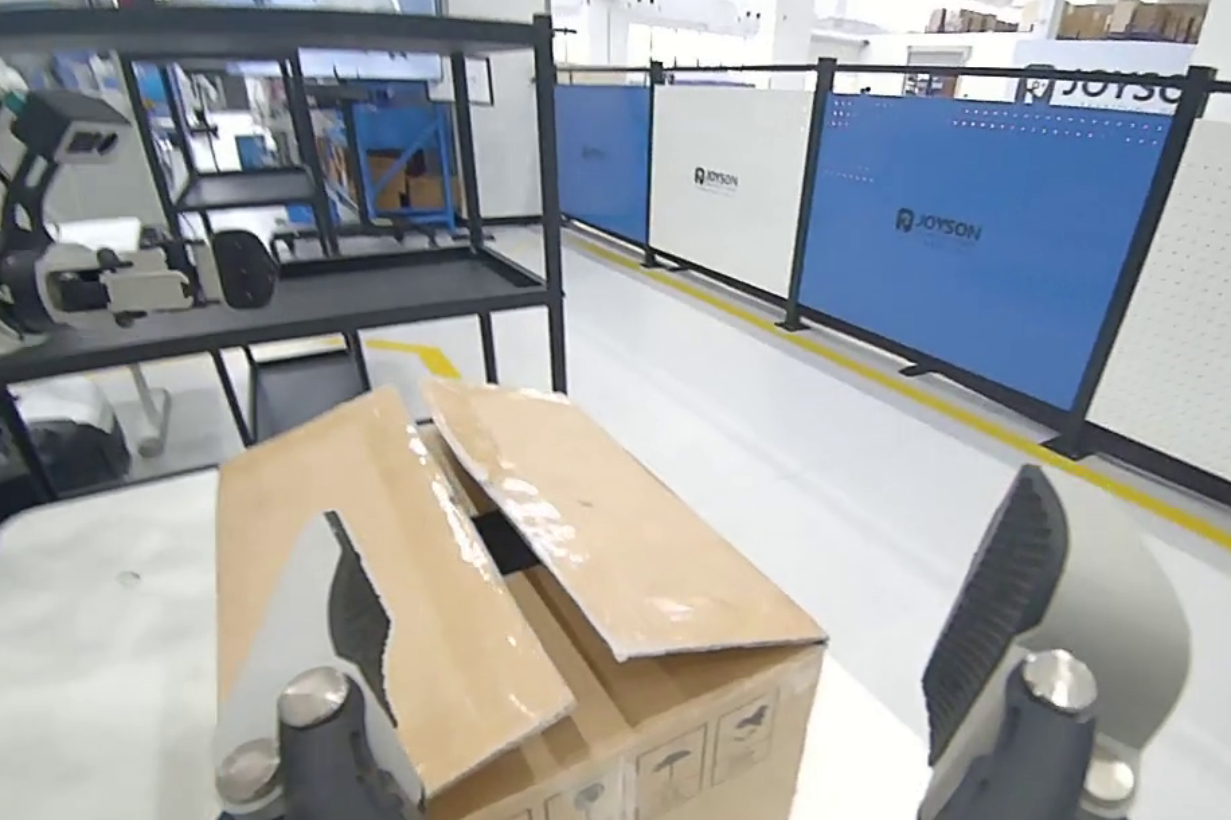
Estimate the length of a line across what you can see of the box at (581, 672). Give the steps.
True size ~ 37.4 cm
Endpoints: (250, 449), (788, 812)
Size in pixels = sqrt((788 - 250)**2 + (812 - 449)**2) = 649 px
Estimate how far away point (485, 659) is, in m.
0.249
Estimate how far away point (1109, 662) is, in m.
0.077
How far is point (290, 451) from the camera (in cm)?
38.6
